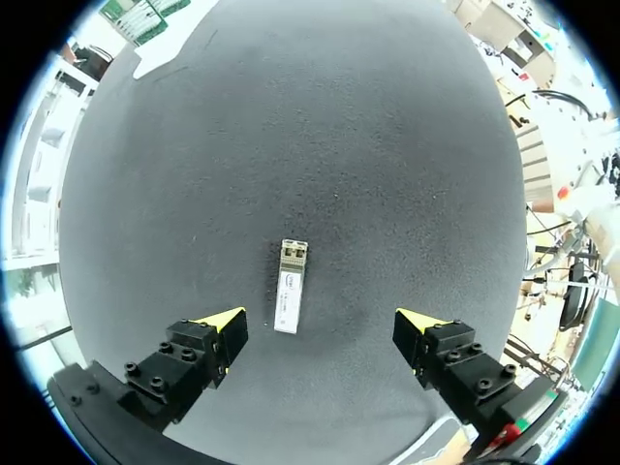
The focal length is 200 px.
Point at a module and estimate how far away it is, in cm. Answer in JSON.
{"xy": [291, 299], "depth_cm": 11.3}
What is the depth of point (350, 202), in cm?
12.0
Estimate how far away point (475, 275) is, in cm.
12.1
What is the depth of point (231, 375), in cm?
12.2
